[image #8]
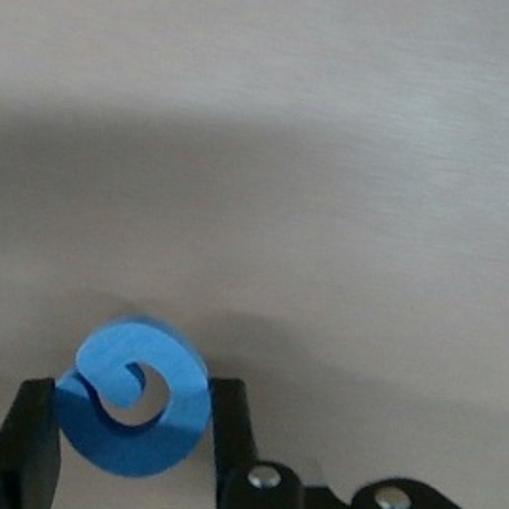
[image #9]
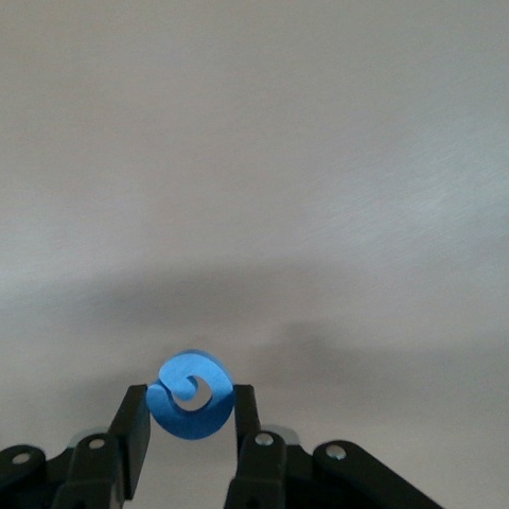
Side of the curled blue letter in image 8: left.
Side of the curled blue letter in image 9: left.
